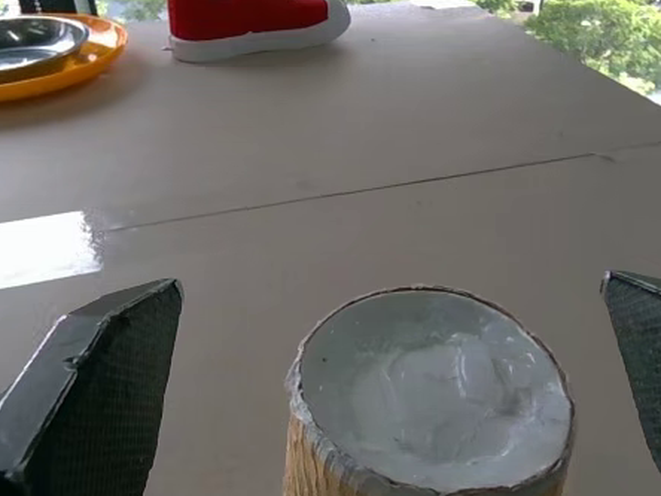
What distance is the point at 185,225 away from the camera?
29.9 cm

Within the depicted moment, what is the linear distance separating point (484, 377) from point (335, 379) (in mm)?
28

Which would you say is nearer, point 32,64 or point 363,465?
point 363,465

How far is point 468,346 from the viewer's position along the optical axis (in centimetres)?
12.0

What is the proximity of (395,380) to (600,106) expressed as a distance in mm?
375

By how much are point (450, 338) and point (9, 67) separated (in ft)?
1.396

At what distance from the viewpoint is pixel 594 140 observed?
0.373 metres

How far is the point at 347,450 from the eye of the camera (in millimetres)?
101

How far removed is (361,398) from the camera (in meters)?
0.110

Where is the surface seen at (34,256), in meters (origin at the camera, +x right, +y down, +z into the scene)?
(-0.138, 0.004, 0.278)

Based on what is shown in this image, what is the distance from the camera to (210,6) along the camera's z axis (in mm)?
497

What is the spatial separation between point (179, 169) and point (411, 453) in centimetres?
27.8

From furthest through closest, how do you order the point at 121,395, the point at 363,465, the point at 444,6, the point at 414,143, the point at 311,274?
the point at 444,6
the point at 414,143
the point at 311,274
the point at 363,465
the point at 121,395

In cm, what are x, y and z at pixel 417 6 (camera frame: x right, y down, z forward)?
(9.8, -27.1, 66.2)

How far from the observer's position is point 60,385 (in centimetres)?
6.6

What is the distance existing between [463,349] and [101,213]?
0.241 m

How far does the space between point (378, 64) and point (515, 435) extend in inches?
17.38

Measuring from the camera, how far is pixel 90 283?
262mm

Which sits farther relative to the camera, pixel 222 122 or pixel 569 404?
pixel 222 122

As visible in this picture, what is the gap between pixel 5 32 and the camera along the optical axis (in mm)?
497

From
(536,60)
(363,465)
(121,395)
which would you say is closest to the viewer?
(121,395)

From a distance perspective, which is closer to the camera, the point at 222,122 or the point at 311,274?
the point at 311,274

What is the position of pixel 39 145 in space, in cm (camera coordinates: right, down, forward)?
(-18.4, -6.5, 37.5)
